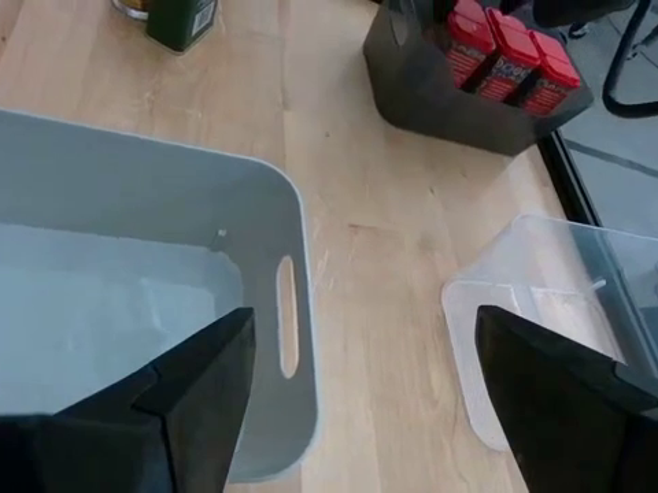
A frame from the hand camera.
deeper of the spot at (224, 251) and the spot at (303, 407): spot at (224, 251)
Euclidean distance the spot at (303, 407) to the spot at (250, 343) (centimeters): 7.9
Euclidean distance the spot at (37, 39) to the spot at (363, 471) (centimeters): 34.0
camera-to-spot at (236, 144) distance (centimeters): 31.6
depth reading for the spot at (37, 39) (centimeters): 28.7
